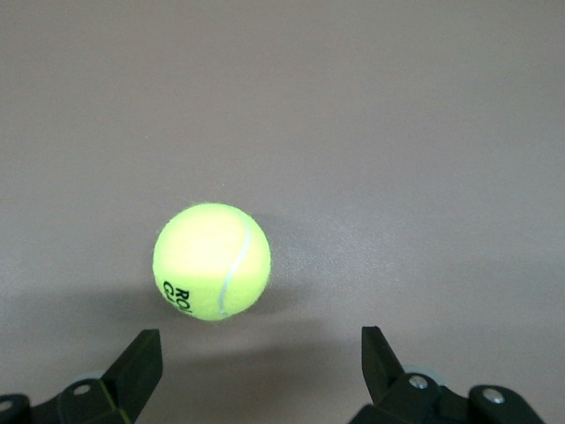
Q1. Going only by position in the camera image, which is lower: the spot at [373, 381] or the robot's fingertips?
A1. the spot at [373, 381]

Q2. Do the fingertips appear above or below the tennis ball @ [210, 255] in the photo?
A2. below

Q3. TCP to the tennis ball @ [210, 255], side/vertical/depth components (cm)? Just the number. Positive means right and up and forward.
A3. (-2.7, 3.6, 1.7)

